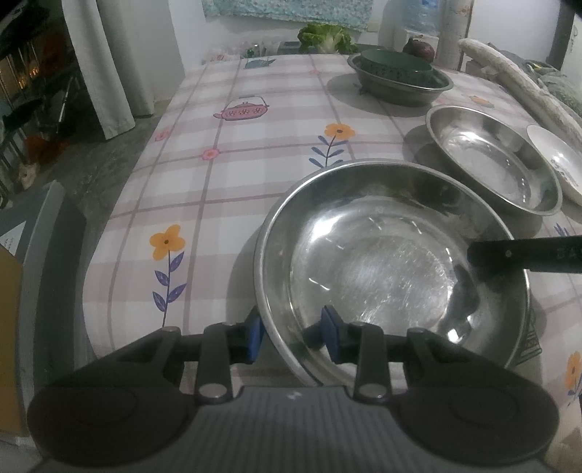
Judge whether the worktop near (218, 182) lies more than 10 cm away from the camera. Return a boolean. True
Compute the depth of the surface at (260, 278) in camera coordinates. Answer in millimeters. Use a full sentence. The range from the camera to the surface at (260, 278) is 150 mm.
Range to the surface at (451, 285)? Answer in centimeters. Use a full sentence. The surface at (451, 285) appears at a camera distance of 17 cm.
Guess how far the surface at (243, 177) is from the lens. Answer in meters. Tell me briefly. The surface at (243, 177) sits 0.25 m from the camera.
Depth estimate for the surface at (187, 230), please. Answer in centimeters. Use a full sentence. In camera coordinates, the surface at (187, 230) has a depth of 22 cm.
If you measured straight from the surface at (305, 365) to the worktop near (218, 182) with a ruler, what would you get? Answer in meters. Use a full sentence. The 3D distance between the surface at (305, 365) and the worktop near (218, 182) comes to 0.19 m.
